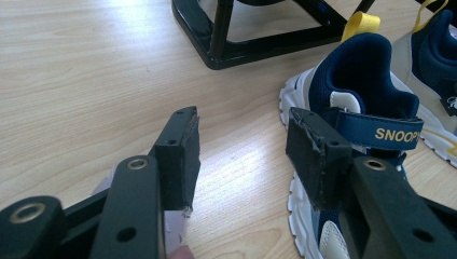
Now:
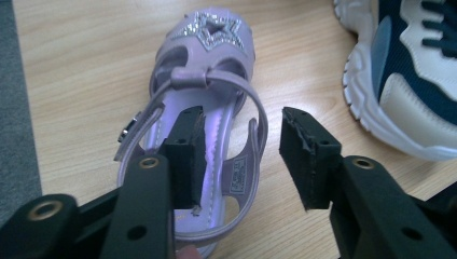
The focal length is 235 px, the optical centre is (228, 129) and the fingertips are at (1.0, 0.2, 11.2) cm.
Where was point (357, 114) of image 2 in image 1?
[301, 251]
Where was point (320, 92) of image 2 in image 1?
[264, 223]
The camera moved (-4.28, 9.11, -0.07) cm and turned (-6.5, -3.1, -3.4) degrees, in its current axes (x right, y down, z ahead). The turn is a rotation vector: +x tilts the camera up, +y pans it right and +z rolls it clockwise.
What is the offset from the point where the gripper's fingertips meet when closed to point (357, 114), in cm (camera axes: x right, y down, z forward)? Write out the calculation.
Same point in image 1: (301, 251)
Lens distortion: small
Corrected for the turn = (301, 251) rotated by (6.5, 3.1, 3.4) degrees = (305, 225)
Parallax in y = 225 − 114 = 111 px
Pixels from centre = 225 − 129 = 96 px
Depth = (focal length × move down − pixels from centre × move ahead) ÷ parallax = (235 × 9.11 − 96 × (-0.07)) ÷ 111 = (2140.85 − (-6.72)) ÷ 111 = 2147.57 ÷ 111 = 19.3 cm
Right of the camera = (x − centre x) × depth ÷ focal length = (357 − 228) × 19.3 ÷ 235 = 10.6 cm
Down from the camera = (y − centre y) × depth ÷ focal length = (114 − 129) × 19.3 ÷ 235 = -1.2 cm
Offset = (right, down, depth) − fingertips = (10.6, -1.2, 19.3) − (1.0, 0.2, 11.2) = (9.6, -1.4, 8.1) cm
Would the fingertips close on that exact spot? no
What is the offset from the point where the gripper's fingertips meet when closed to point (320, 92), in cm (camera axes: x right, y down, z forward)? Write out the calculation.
Same point in image 1: (264, 223)
Lens distortion: small
Corrected for the turn = (264, 223) rotated by (6.5, 3.1, 3.4) degrees = (271, 196)
Parallax in y = 196 − 92 = 104 px
Pixels from centre = 196 − 129 = 67 px
Depth = (focal length × move down − pixels from centre × move ahead) ÷ parallax = (235 × 9.11 − 67 × (-0.07)) ÷ 104 = (2140.85 − (-4.69)) ÷ 104 = 2145.54 ÷ 104 = 20.6 cm
Right of the camera = (x − centre x) × depth ÷ focal length = (320 − 228) × 20.6 ÷ 235 = 8.1 cm
Down from the camera = (y − centre y) × depth ÷ focal length = (92 − 129) × 20.6 ÷ 235 = -3.2 cm
Offset = (right, down, depth) − fingertips = (8.1, -3.2, 20.6) − (1.0, 0.2, 11.2) = (7.1, -3.4, 9.4) cm
Would the fingertips close on that exact spot? no
